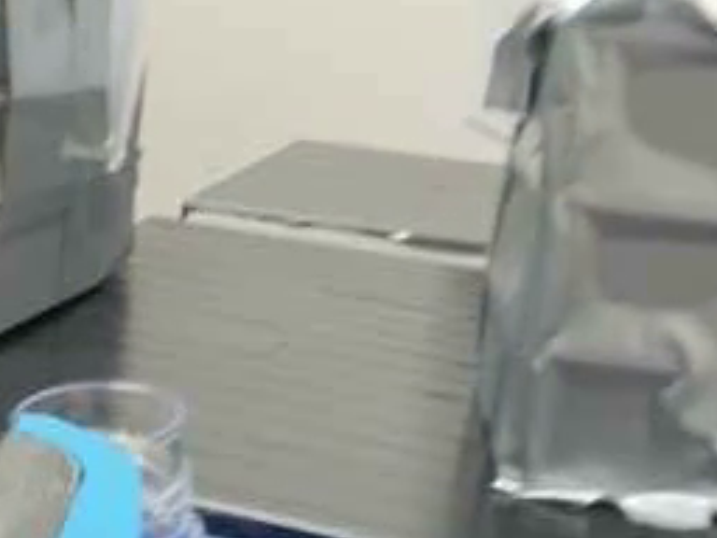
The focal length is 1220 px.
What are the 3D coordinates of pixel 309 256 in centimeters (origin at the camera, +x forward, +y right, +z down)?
(49.5, -2.0, -0.5)

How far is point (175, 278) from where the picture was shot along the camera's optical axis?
17.52 inches

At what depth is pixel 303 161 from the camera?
28.54 inches

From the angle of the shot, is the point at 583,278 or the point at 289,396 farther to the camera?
the point at 289,396

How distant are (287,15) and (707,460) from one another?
0.874m

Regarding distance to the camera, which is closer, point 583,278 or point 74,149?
point 583,278

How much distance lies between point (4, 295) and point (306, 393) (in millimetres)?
95

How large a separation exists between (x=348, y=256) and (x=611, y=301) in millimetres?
224

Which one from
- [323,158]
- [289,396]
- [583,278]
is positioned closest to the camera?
[583,278]

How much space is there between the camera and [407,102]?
110.3 centimetres

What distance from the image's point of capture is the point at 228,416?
0.327m

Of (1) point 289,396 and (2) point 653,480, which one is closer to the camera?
(2) point 653,480

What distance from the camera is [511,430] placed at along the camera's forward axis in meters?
0.297

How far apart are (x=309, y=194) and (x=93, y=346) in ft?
0.907

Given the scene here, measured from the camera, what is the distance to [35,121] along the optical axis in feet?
1.164

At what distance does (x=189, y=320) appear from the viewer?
40.2cm

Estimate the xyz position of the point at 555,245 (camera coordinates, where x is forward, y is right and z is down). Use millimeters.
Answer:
(283, 45, -5)

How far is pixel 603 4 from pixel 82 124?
18.0 centimetres

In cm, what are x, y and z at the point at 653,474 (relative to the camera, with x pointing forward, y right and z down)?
(29.5, 7.0, 4.9)

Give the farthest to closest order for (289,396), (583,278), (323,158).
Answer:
(323,158), (289,396), (583,278)

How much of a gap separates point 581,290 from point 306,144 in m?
0.511

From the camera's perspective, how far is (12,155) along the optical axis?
0.345 m

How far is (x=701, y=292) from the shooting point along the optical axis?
28.5 cm
